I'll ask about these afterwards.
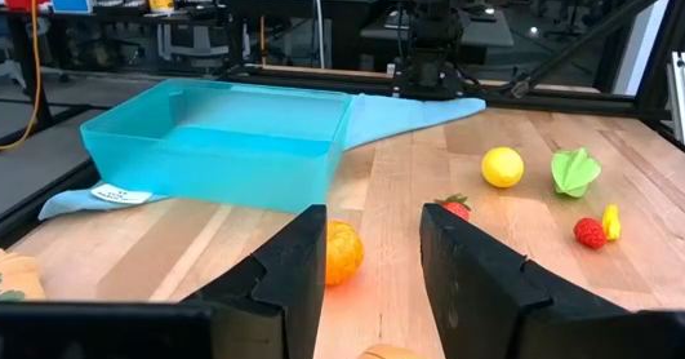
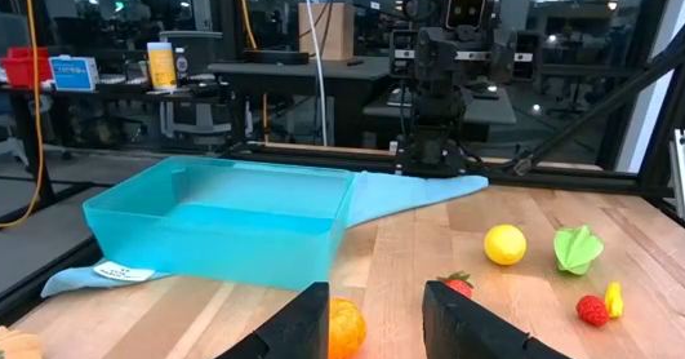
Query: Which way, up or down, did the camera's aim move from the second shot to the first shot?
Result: down
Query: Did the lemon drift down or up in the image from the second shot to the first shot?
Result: up
